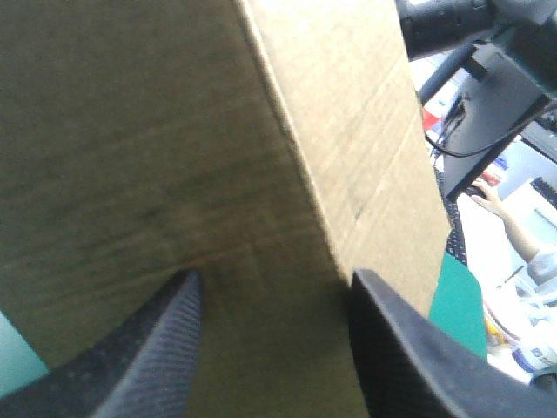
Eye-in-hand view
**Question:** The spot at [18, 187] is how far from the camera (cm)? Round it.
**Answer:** around 11 centimetres

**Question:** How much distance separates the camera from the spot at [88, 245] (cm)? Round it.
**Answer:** around 12 centimetres

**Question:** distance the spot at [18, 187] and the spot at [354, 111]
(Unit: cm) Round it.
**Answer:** around 10 centimetres

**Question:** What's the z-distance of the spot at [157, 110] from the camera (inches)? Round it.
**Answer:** around 4 inches

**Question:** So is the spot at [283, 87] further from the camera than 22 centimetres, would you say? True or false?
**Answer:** false

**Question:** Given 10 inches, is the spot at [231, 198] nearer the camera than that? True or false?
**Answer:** true

